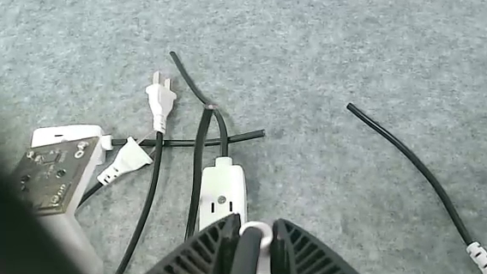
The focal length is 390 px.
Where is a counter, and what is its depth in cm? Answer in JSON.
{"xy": [385, 46], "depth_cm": 31.9}
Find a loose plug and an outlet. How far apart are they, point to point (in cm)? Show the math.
Loose plug: at (159, 98), depth ~ 30.3 cm
Outlet: at (222, 195), depth ~ 25.6 cm
Gap across the image ~ 9.0 cm
Depth gap = 30.3 - 25.6 = 4.7 cm
Total distance = sqrt(gap across the image**2 + depth gap**2) = sqrt(9.0**2 + 4.7**2) = 10.2 cm
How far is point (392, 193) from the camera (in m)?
0.264
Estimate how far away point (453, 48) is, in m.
0.309
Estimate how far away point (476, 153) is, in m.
0.269
